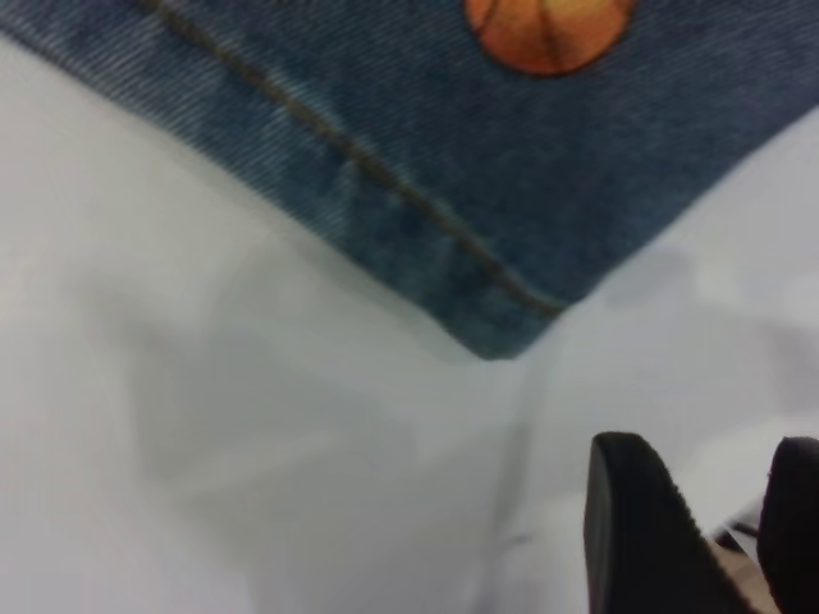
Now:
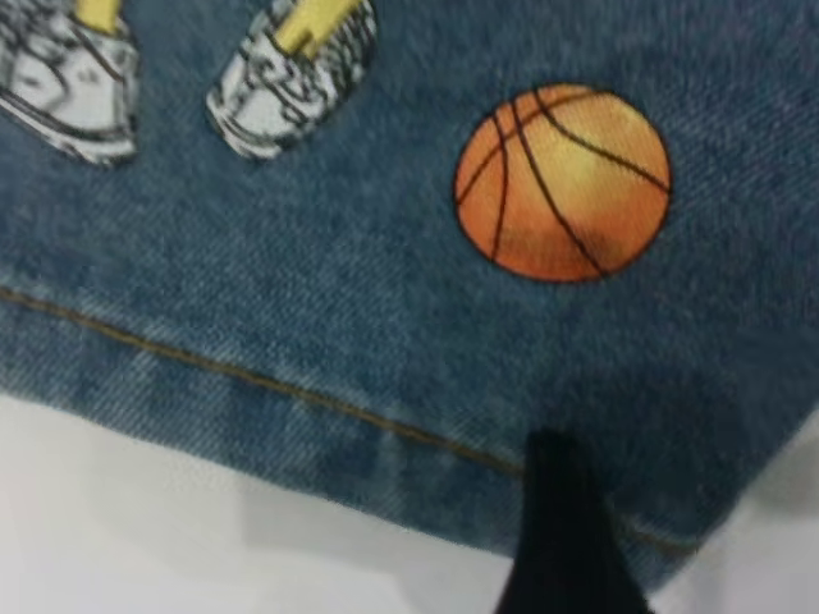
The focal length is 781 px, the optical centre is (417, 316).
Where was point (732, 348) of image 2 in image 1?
[639, 158]
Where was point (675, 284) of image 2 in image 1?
[614, 95]
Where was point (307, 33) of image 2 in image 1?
out of view
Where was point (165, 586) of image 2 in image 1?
[88, 276]
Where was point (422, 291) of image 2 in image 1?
[419, 46]
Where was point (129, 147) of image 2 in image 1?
out of view
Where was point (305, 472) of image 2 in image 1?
[273, 182]
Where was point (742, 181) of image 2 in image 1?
[684, 23]
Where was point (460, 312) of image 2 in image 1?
[444, 75]
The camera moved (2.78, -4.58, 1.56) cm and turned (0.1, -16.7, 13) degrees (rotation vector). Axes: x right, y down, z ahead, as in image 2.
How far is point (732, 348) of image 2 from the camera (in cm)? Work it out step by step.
Match in image 1: (639, 158)
Lens distortion: small
With the camera's turn undone = (639, 158) rotated by (-0.1, 16.7, -13) degrees = (863, 59)
Disparity in y = 59 − 348 = -289 px
Pixels from centre = 59 − 316 = -257 px
Depth = (focal length × move down − pixels from centre × move ahead) / disparity = (781 × (-4.58) − (-257) × 1.56) / (-289) = (-3576.98 − (-400.92)) / (-289) = -3176.06 / (-289) = 11.0 cm
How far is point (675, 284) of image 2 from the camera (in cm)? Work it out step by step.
Match in image 1: (614, 95)
Lens distortion: small
With the camera's turn undone = (614, 95) rotated by (-0.1, 16.7, -13) degrees = (816, 0)
Disparity in y = 0 − 284 = -284 px
Pixels from centre = 0 − 316 = -316 px
Depth = (focal length × move down − pixels from centre × move ahead) / disparity = (781 × (-4.58) − (-316) × 1.56) / (-284) = (-3576.98 − (-492.96)) / (-284) = -3084.02 / (-284) = 10.9 cm
